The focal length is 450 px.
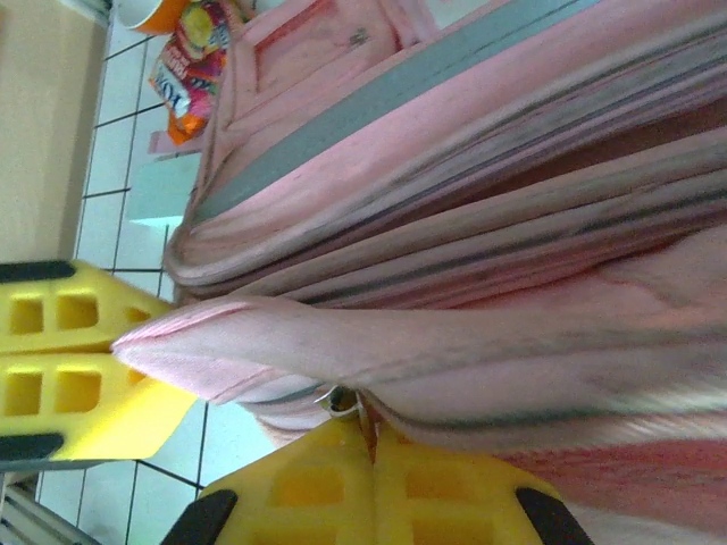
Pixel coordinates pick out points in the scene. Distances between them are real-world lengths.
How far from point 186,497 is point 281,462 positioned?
415mm

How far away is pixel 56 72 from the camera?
651mm

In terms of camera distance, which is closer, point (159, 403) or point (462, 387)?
point (462, 387)

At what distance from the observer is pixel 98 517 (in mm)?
491

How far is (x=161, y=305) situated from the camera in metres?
0.127

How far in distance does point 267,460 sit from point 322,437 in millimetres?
11

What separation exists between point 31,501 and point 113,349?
63.9 cm

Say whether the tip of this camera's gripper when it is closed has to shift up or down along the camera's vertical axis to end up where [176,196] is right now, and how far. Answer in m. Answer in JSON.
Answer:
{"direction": "up", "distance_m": 0.121}

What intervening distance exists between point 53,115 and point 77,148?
0.062 m

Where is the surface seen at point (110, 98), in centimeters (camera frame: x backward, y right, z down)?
(-60.4, -34.3, -24.4)

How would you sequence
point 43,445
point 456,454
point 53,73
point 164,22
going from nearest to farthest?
point 456,454
point 43,445
point 164,22
point 53,73

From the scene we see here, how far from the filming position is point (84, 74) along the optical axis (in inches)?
26.83

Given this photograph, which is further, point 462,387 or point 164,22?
point 164,22

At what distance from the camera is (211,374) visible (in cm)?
11.5

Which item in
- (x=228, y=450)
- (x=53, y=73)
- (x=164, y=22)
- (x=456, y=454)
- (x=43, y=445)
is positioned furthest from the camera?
(x=53, y=73)

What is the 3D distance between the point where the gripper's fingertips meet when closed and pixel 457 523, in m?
0.037

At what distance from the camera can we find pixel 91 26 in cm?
69.2

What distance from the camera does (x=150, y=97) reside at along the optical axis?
0.548 metres

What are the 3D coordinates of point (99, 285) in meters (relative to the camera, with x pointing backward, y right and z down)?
(-0.123, -0.073, 0.002)

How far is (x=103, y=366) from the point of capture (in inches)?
4.49

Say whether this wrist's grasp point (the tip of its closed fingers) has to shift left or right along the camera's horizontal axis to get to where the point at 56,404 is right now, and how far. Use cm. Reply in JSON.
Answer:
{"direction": "left", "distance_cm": 7.7}

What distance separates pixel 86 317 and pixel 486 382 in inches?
4.28

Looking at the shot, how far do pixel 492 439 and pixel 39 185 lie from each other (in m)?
0.756

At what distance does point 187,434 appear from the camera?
0.427 metres

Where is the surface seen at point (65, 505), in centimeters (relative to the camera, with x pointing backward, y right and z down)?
(-53.0, -35.5, 27.3)

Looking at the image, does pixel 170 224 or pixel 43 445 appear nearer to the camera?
pixel 43 445

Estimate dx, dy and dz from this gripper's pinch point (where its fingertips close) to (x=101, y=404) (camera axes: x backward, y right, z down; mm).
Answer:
(-17, -67, -3)
